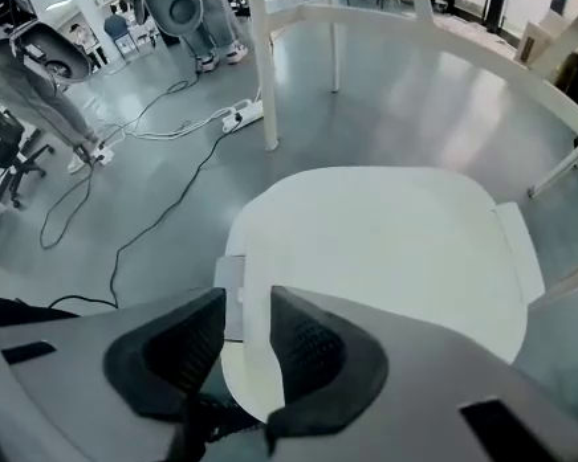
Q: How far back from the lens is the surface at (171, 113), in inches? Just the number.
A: 36.2
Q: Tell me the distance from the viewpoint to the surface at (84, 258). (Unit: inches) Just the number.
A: 24.0
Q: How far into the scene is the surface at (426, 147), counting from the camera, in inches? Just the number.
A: 26.7
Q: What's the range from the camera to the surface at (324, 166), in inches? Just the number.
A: 26.8
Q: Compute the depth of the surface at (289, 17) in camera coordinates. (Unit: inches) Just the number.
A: 15.0
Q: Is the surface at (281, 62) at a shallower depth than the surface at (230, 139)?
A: nope
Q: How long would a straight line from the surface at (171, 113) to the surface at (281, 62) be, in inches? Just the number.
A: 30.6
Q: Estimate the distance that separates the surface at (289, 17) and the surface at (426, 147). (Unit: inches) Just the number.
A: 26.0
